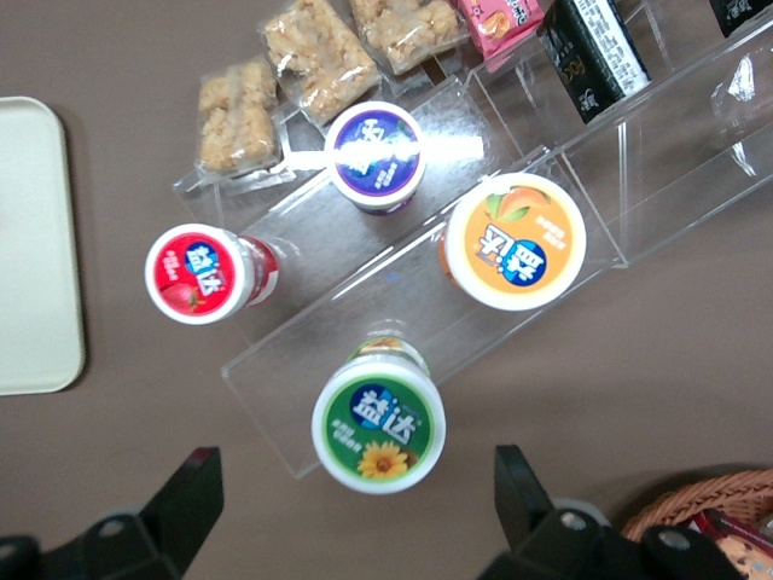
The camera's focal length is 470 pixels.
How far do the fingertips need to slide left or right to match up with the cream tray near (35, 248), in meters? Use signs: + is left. +0.320
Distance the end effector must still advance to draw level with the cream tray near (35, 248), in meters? 0.278
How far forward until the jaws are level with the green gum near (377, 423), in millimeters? 33
